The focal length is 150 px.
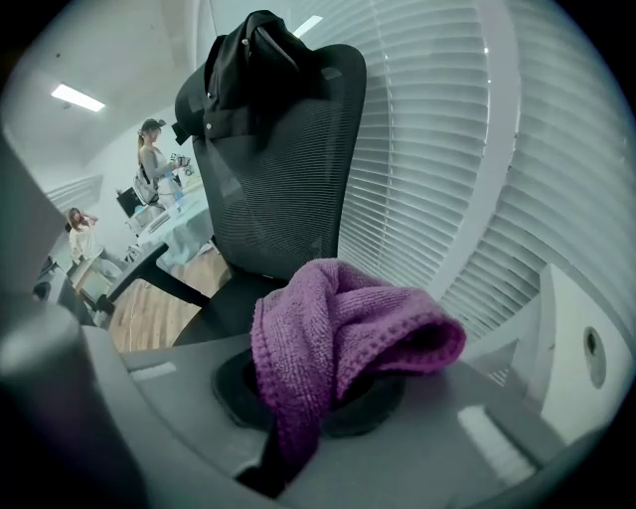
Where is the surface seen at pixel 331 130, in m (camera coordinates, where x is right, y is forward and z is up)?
(0.026, 0.196, 0.181)

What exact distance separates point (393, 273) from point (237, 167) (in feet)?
1.58

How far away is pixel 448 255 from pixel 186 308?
1765 millimetres

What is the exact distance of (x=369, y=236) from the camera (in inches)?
15.60

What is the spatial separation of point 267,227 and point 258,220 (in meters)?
0.03

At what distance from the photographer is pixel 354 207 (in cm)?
38.9

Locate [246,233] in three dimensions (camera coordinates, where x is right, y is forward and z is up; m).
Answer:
(-0.184, 0.388, 0.042)

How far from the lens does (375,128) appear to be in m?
0.22

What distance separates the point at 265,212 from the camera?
0.33m

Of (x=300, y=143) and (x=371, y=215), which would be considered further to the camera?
(x=371, y=215)

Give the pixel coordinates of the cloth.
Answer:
(342, 339)

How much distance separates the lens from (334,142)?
0.20 metres

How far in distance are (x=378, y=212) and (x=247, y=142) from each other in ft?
1.08

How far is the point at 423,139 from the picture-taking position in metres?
0.17

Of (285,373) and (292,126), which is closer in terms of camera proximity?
(285,373)

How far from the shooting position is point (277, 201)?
0.30m

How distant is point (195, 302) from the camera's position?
1.484ft

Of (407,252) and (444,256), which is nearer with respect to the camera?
(444,256)

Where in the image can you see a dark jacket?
(252, 59)
